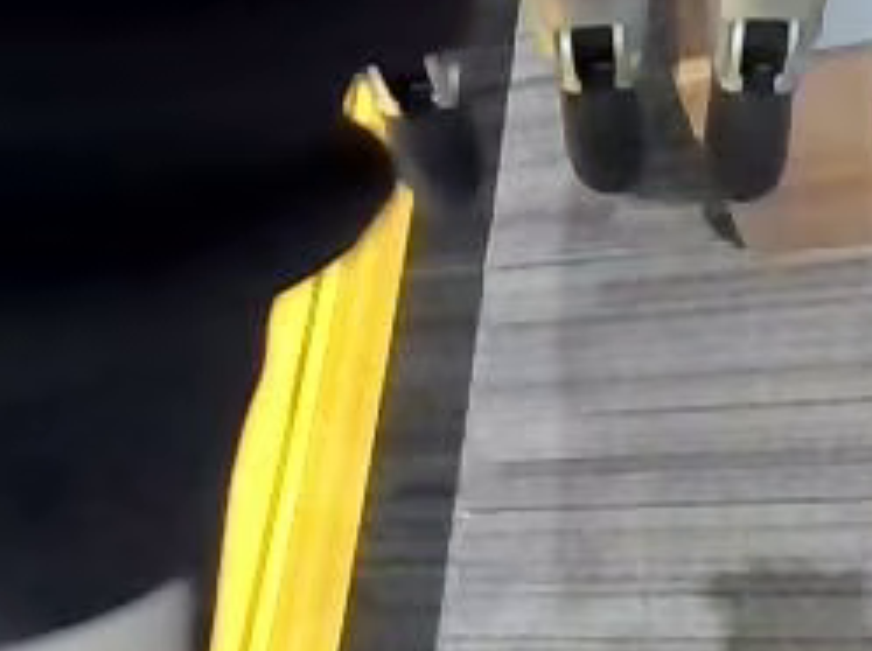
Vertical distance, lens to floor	63 cm.
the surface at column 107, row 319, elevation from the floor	59 cm.
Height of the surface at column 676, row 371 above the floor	0 cm.
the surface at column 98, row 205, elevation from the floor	59 cm.
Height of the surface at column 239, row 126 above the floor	59 cm.
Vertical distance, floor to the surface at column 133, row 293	59 cm.
